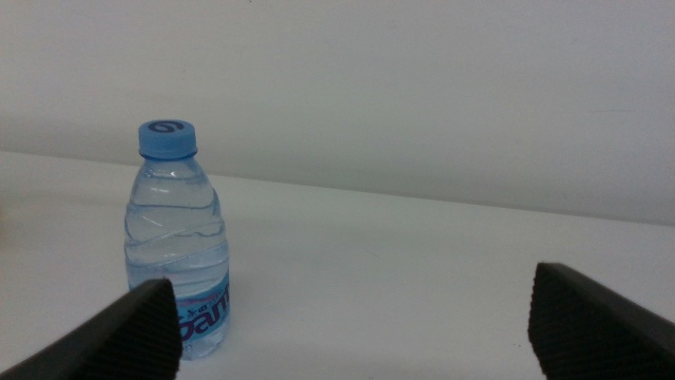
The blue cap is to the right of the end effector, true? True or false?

false

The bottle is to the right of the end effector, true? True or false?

false

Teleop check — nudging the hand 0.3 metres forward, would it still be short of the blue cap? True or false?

false

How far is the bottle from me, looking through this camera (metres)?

~0.292 metres

